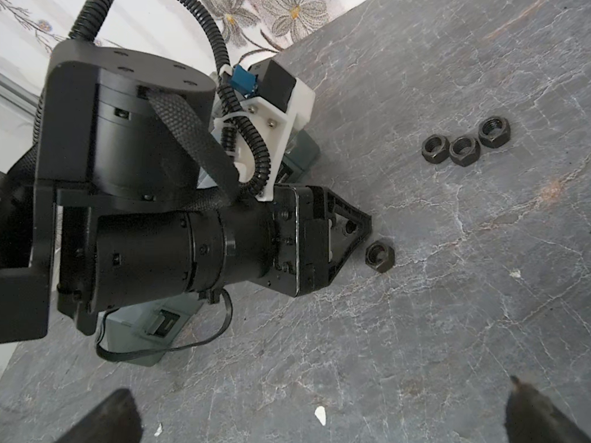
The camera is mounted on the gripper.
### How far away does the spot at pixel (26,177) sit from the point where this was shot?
20.6 centimetres

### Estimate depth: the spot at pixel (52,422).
53.0 centimetres

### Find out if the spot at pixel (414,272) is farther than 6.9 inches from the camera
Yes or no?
yes

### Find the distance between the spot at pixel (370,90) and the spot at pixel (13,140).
77.7 centimetres

